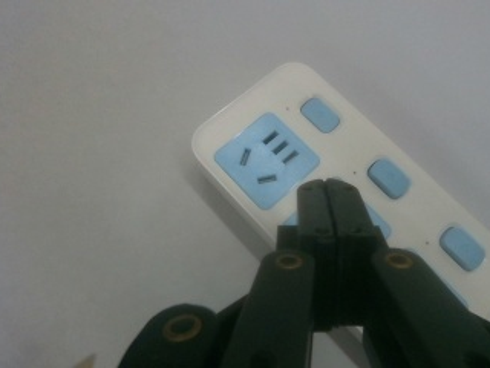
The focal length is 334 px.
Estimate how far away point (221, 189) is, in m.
0.145
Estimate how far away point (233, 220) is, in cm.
16.5
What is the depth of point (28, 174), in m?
0.162
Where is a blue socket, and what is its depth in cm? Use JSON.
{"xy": [268, 160], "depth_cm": 14.4}
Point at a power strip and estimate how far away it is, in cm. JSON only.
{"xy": [232, 138], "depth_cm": 14.6}
